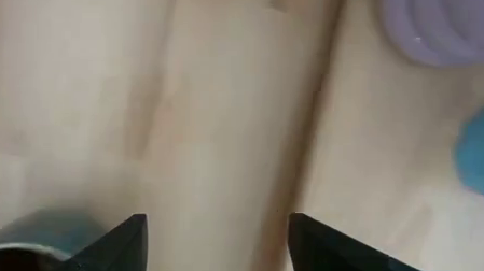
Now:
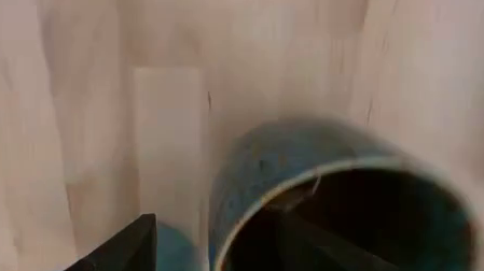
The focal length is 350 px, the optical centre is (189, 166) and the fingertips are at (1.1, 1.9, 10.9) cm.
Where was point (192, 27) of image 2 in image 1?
[24, 130]
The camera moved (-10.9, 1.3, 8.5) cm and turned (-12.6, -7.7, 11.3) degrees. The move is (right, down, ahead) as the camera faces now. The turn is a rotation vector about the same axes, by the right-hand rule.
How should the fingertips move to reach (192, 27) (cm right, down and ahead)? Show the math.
In image 1: (24, 130)
Lens distortion: small
Corrected for the turn = (24, 130) rotated by (12.6, 7.7, -11.3) degrees = (62, 82)
Shift in x = 62 − 192 = -130 px
Pixels from centre = 62 − 189 = -127 px
Depth = (focal length × move right − pixels from centre × move ahead) / shift = (350 × (-10.9) − (-127) × 8.5) / (-130) = (-3815 − (-1079.5)) / (-130) = -2735.5 / (-130) = 21.0 cm
Right of the camera = (x − centre x) × depth / focal length = (192 − 189) × 21.0 / 350 = 0.2 cm
Down from the camera = (y − centre y) × depth / focal length = (27 − 166) × 21.0 / 350 = -8.3 cm
From the fingertips = (right, down, depth) − fingertips = (0.2, -8.3, 21.0) − (1.1, 1.9, 10.9) = (-0.9, -10.2, 10.1) cm
Is that point where the fingertips would close? no
